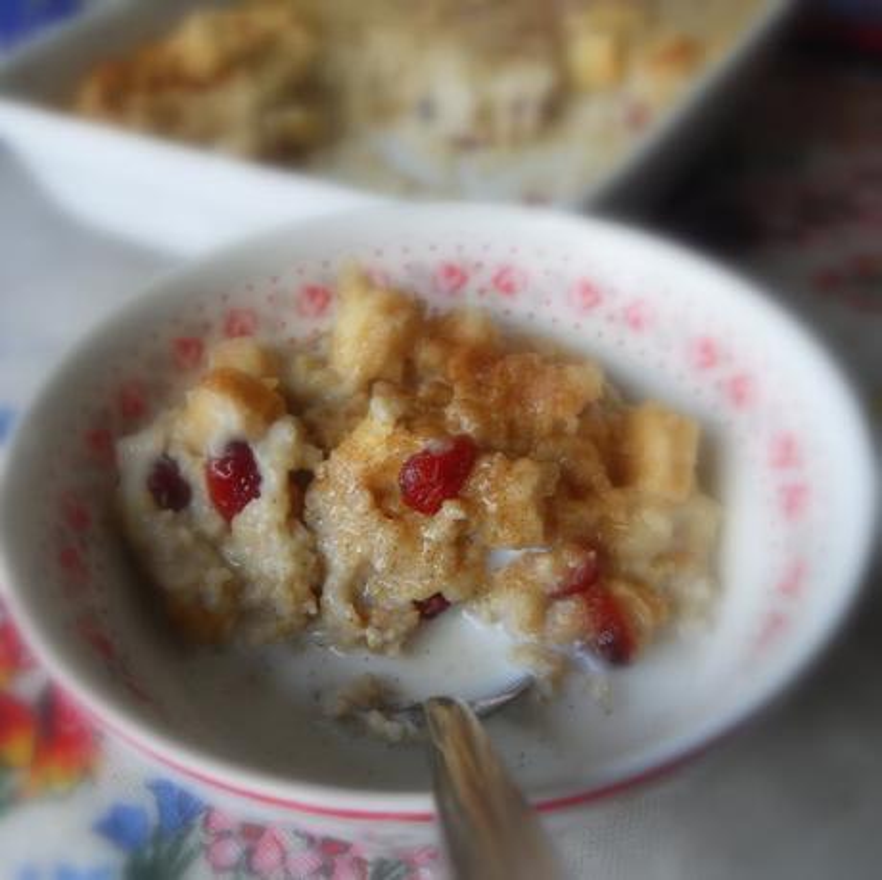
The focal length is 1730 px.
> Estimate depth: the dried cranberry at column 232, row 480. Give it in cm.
28.3
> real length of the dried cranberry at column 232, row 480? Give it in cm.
1.3
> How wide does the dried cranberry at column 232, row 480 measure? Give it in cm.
0.9
